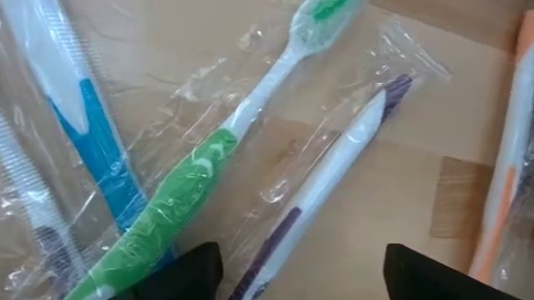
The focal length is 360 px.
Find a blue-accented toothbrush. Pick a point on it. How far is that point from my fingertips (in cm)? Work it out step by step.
Where the fingertips would meet: pixel (302, 257), depth ≈ 10.9 cm
Blue-accented toothbrush: pixel (39, 22), depth ≈ 8.8 cm
Ahead = object depth − fingertip depth = 8.8 − 10.9 = -2.1 cm
Right of the fingertips ≈ -6.7 cm
Down from the fingertips ≈ -6.1 cm
Total distance = √(ahead² + right² + down²) = √((-2.1)² + (-6.7)² + (-6.1)²) = 9.3 cm
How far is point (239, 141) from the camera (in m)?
0.104
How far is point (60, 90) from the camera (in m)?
0.090
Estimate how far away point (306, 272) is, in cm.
11.3
